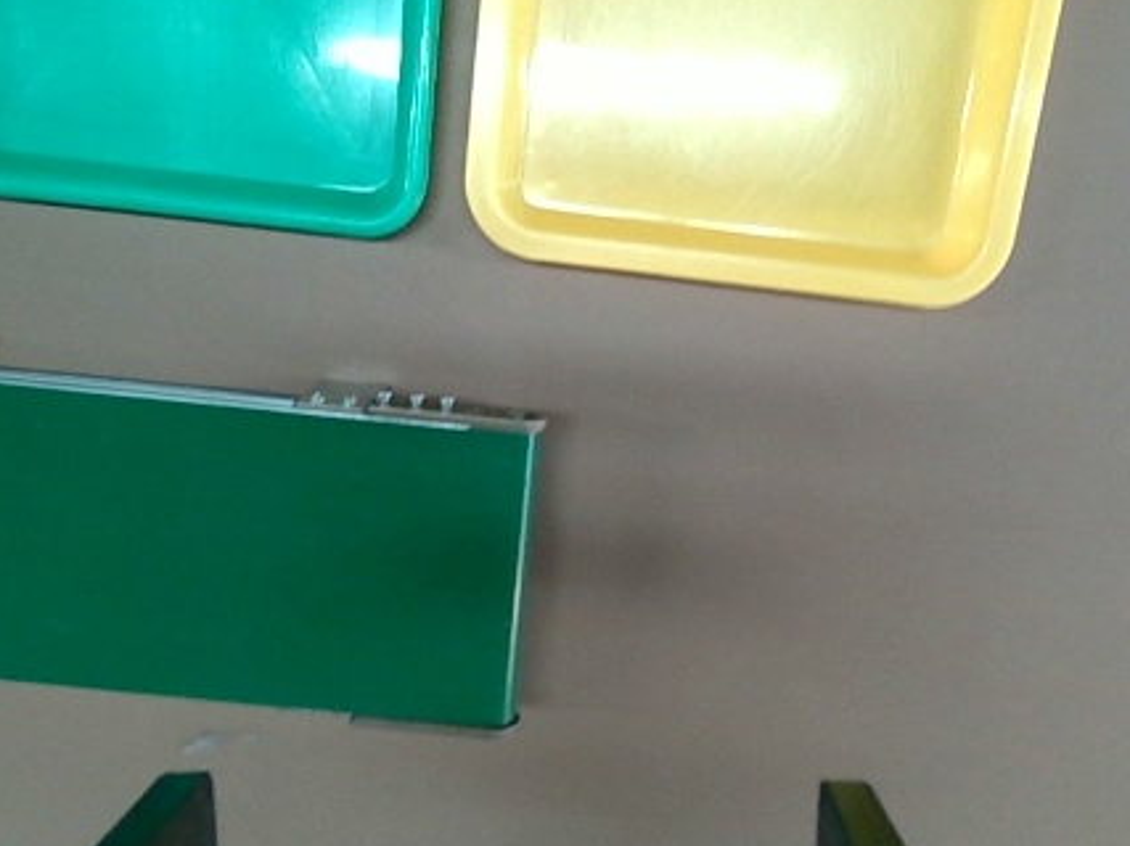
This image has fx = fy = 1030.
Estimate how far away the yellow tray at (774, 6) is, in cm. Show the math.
True span ~ 26.4 cm
Opposite edges: (483, 5), (1048, 53)
Span in the image = sqrt((1048 - 483)**2 + (53 - 5)**2) = 567 px
Depth = focal length * true span / span in the image = 1030 * 26.4 / 567 = 48.0 cm
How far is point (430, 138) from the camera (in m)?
0.492
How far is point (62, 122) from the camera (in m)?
0.507
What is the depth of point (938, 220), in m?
0.515
